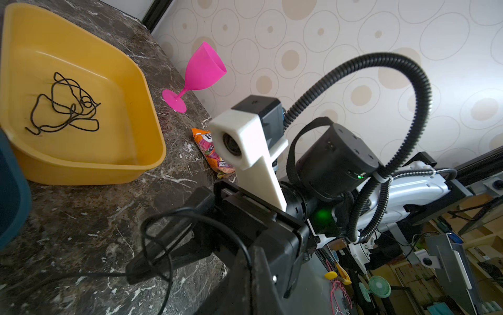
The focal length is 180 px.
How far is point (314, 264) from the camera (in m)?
0.654
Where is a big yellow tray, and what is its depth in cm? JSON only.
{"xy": [121, 138], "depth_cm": 30.5}
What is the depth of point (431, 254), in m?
0.618
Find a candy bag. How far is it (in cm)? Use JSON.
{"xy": [224, 169], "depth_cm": 46.6}
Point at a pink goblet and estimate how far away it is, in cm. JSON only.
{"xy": [205, 71], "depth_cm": 42.5}
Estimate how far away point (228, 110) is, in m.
0.122
